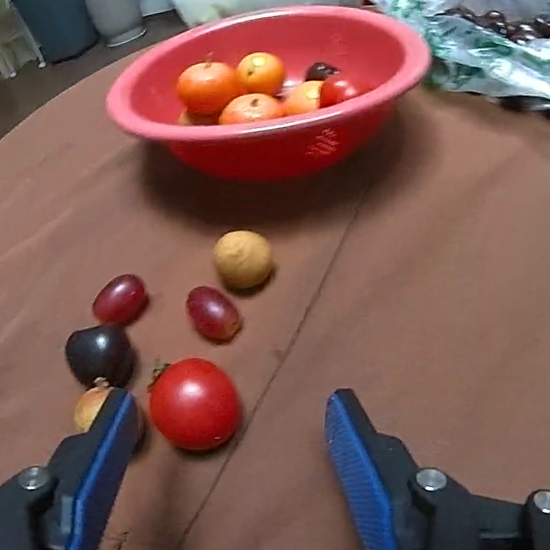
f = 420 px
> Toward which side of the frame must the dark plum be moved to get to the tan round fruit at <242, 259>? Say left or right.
right
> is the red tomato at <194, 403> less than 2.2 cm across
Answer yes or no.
no
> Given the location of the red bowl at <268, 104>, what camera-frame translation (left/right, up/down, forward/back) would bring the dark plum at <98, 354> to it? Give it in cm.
right by 7.6 cm, then up by 13.5 cm, then forward by 6.7 cm
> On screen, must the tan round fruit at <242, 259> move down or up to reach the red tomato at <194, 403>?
down
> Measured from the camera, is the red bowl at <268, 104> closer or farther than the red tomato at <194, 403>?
farther
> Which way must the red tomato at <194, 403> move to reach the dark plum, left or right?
left
